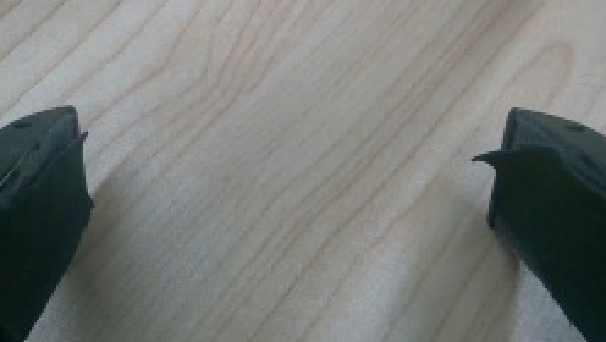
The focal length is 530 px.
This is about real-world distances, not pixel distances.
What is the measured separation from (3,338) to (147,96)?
0.192 ft

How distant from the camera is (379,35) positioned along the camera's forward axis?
0.12 meters

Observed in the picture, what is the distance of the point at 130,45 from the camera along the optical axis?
113 mm

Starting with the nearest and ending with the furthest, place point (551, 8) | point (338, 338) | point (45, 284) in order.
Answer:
1. point (45, 284)
2. point (338, 338)
3. point (551, 8)

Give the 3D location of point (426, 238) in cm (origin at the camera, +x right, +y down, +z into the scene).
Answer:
(2.3, 1.3, 10.3)

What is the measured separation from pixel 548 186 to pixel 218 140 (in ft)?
0.19

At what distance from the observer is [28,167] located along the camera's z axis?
0.07m

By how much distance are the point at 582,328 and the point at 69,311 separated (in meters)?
0.08

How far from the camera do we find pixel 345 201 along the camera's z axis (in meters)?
0.10

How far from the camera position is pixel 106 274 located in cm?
9.4

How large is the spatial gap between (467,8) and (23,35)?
0.10 m

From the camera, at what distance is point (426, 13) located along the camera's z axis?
124mm

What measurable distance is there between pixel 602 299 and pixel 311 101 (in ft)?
0.20

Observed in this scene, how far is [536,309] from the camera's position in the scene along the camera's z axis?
0.330ft

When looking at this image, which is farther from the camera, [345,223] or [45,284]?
[345,223]

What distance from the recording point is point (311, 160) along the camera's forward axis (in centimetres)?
10.7

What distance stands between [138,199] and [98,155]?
0.01 meters

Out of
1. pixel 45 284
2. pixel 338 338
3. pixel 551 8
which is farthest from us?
pixel 551 8

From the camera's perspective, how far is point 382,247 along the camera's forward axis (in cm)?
10.2

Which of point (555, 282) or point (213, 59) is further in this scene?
point (213, 59)

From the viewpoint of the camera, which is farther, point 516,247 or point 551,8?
point 551,8

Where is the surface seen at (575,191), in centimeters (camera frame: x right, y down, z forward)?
(3.6, 0.3, 7.5)

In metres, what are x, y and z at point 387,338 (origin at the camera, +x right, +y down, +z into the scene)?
(0.014, 0.029, 0.096)
